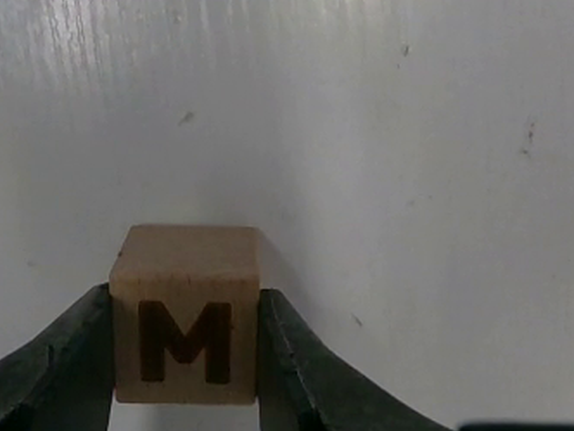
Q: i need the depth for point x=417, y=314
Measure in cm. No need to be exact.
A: 17 cm
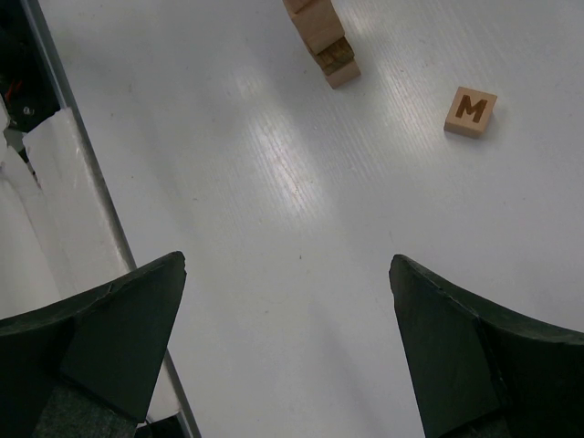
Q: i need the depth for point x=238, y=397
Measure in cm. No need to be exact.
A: 38 cm
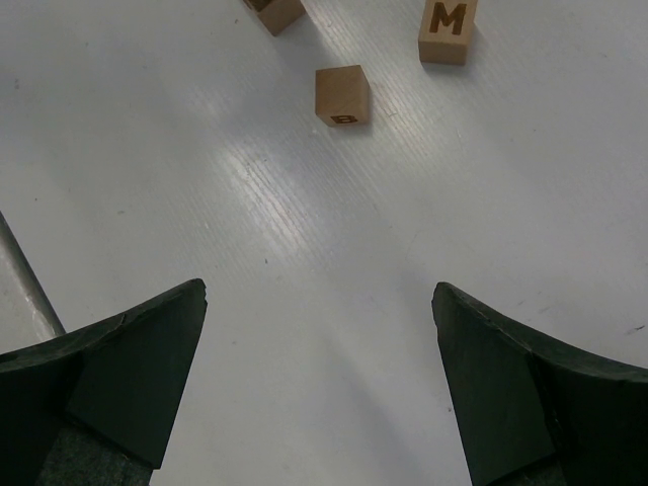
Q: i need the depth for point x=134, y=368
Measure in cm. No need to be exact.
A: 10 cm
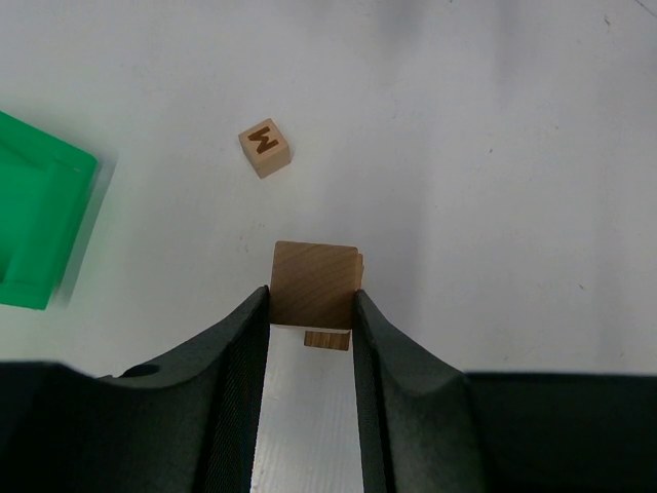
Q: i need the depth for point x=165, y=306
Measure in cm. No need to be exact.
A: 31 cm
